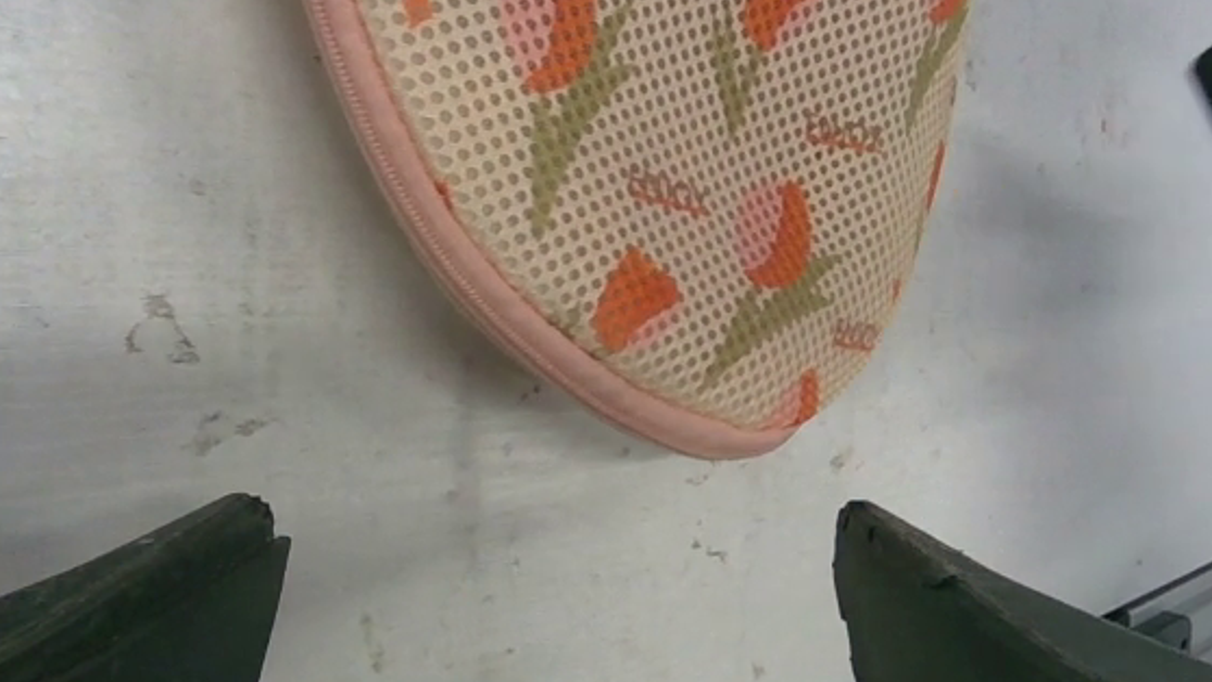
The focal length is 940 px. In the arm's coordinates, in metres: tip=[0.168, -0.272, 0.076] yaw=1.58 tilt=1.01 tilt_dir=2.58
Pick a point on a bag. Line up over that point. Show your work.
Bag: at (644, 55)
Where the gripper would land: (366, 467)
Gap right in the picture: about 0.039 m
Gap up in the picture: about 0.083 m
Picture right, in the arm's axes = (cos(yaw), sin(yaw)) = (cos(1.58), sin(1.58)) = (-0.009, 1.000)
Picture up, in the arm's axes = (-sin(yaw), cos(yaw)) = (-1.000, -0.009)
Move = gap right * picture right + gap up * picture up = 0.039 * (-0.009, 1.000) + 0.083 * (-1.000, -0.009) = (-0.083, 0.038) m
Target = tip + move = (0.168, -0.272) + (-0.083, 0.038) = (0.085, -0.234) m
Length of the move = sqrt((-0.083)^2 + 0.038^2) = 0.091 m
Lined up to begin with (within 0.02 m)? 0.091 >= 0.02, so no
